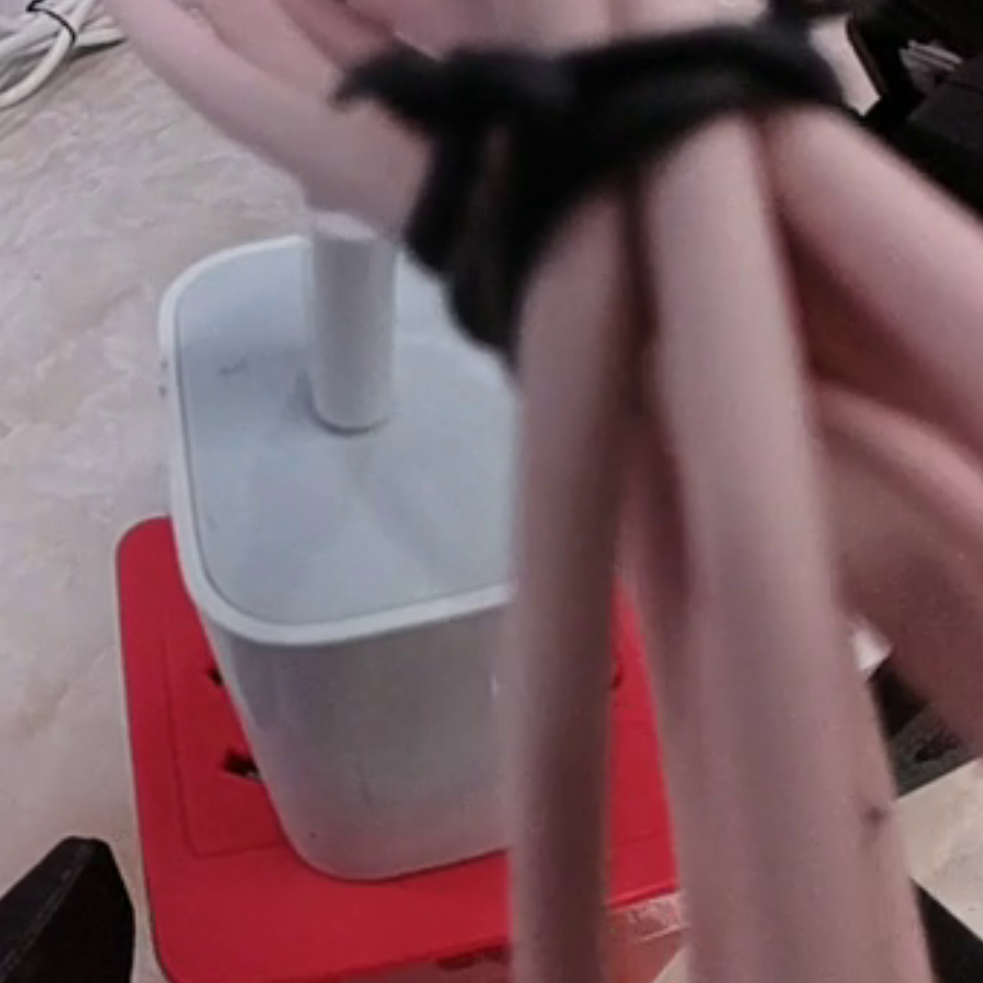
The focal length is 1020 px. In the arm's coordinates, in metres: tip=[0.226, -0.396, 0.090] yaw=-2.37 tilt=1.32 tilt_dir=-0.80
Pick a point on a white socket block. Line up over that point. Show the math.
White socket block: at (307, 638)
Going straight down, the gripper lands at: (453, 885)
Gap right in the picture ≈ -0.009 m
Gap up in the picture ≈ 0.006 m
Picture right, in the arm's axes = (cos(yaw), sin(yaw)) = (cos(-2.37), sin(-2.37)) = (-0.717, -0.697)
Picture up, in the arm's axes = (-sin(yaw), cos(yaw)) = (0.697, -0.717)
Move = gap right · picture right + gap up · picture up = -0.009 · (-0.717, -0.697) + 0.006 · (0.697, -0.717) = (0.011, 0.002) m
Target = tip + move = (0.226, -0.396) + (0.011, 0.002) = (0.237, -0.394) m
Length of the move = √(0.011² + 0.002²) = 0.011 m
Lined up already (within 0.02 m)? 0.011 < 0.02, so yes
